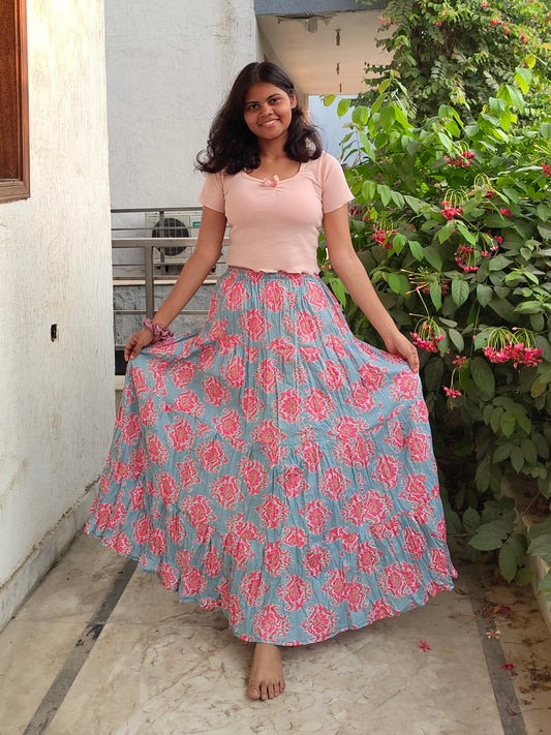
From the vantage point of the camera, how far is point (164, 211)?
9.02 m

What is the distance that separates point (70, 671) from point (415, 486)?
104 centimetres

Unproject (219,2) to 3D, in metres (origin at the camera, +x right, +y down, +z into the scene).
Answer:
(-0.57, -3.74, 8.47)

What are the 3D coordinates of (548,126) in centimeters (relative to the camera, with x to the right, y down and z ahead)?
(77, -68, 234)

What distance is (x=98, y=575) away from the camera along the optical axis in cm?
274

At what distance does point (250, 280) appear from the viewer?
2279mm

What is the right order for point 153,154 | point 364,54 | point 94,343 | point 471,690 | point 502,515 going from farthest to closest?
point 364,54 > point 153,154 > point 94,343 > point 502,515 > point 471,690

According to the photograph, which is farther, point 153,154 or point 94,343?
point 153,154

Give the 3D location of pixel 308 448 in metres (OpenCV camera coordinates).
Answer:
(0.09, 0.21, 2.14)

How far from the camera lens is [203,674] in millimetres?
2109

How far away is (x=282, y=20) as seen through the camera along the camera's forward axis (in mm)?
8781

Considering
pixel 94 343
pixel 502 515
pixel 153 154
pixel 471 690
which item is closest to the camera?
pixel 471 690

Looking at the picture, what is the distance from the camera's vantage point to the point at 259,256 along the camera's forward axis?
225cm

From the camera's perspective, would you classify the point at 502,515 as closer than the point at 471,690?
No

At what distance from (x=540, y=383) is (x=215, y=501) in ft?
3.10

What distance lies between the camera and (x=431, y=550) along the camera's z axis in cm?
232

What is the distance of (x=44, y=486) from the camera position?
2732 millimetres

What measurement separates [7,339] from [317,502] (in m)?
1.03

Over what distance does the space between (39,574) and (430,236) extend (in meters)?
1.67

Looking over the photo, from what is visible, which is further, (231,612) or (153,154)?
(153,154)

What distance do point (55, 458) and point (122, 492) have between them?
0.52 meters

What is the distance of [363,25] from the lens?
9117mm

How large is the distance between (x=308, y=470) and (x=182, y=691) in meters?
0.62
